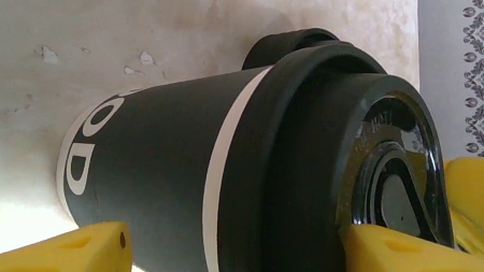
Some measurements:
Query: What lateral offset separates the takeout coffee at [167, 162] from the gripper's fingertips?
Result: The left/right displacement of the takeout coffee at [167, 162] relative to the tool tip is 18 mm left.
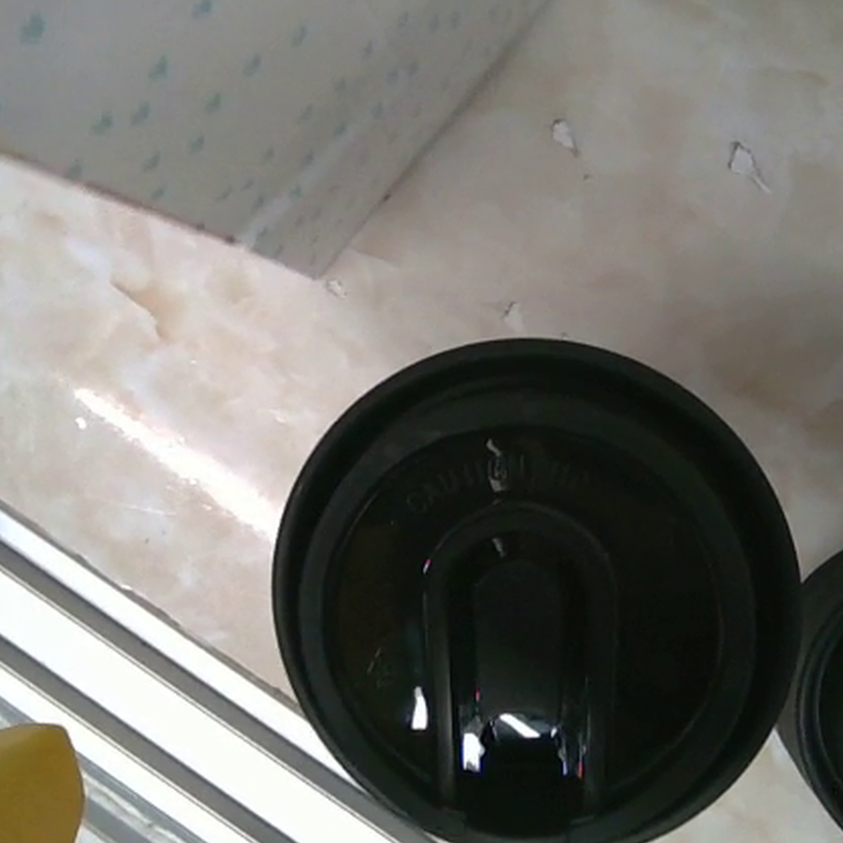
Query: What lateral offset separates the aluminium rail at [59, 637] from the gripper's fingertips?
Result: The left/right displacement of the aluminium rail at [59, 637] relative to the tool tip is 137 mm left.
